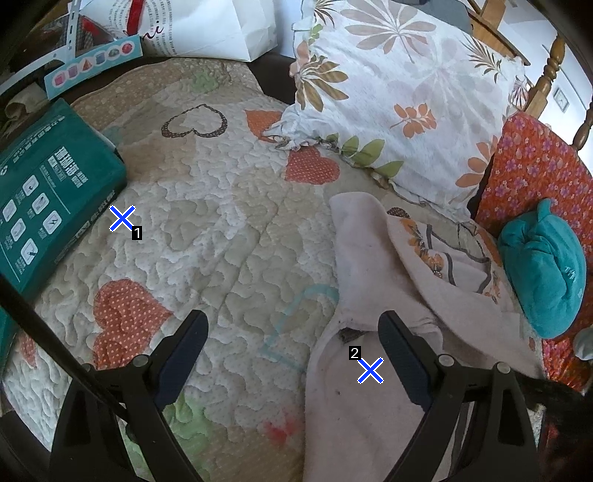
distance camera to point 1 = 19.3 cm.
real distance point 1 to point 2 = 30.3 cm.
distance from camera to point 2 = 19.4 cm.
